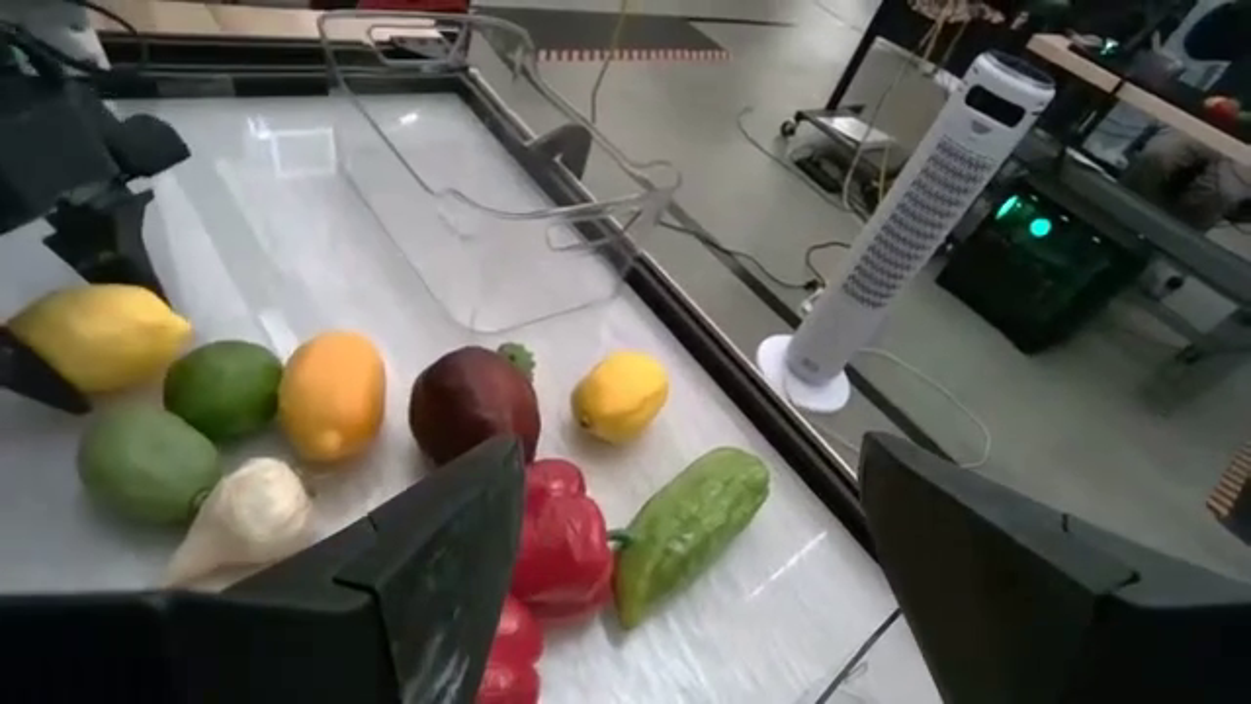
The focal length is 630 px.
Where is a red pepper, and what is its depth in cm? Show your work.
Position in the image: (561, 573)
Edge pixels: (559, 616), (570, 462)
Size in pixels = √((570 - 559)² + (616 - 462)²) = 154 px
Real size ≈ 7.2 cm
Depth = focal length × real size / size in pixels = 630 × 7.2 / 154 = 29.5 cm
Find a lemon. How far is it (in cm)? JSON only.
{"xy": [102, 329], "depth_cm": 29.2}
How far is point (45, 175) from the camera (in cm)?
25.6
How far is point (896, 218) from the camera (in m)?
1.50
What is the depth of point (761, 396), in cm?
46.9
